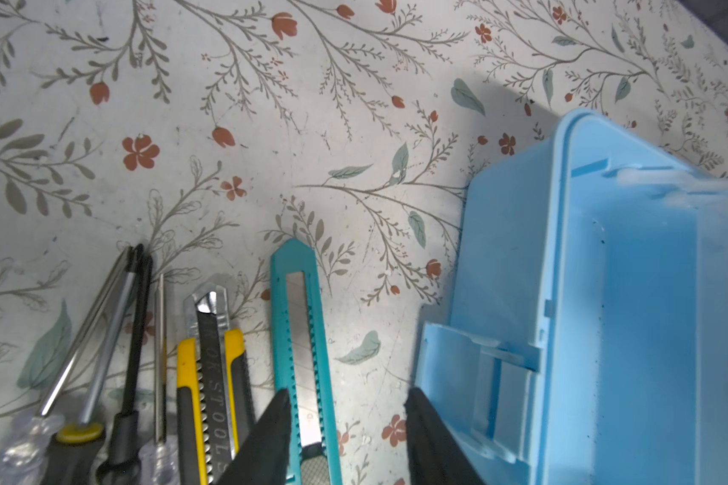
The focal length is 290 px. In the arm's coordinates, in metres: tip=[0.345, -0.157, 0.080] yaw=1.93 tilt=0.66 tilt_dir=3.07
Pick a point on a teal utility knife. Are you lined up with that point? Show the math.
Teal utility knife: at (297, 304)
Where the gripper would land, going straight down: (309, 361)
Error right in the image ~ -0.006 m
Error up in the image ~ 0.027 m
Image right, in the arm's axes = (cos(yaw), sin(yaw)) = (cos(1.93), sin(1.93)) = (-0.352, 0.936)
Image up, in the arm's axes = (-sin(yaw), cos(yaw)) = (-0.936, -0.352)
Move = error right * image right + error up * image up = -0.006 * (-0.352, 0.936) + 0.027 * (-0.936, -0.352) = (-0.023, -0.015) m
Goal = tip + move = (0.345, -0.157) + (-0.023, -0.015) = (0.322, -0.172) m
Length of the move = sqrt((-0.023)**2 + (-0.015)**2) = 0.027 m
Lined up (within 0.02 m)? 0.027 >= 0.02, so no
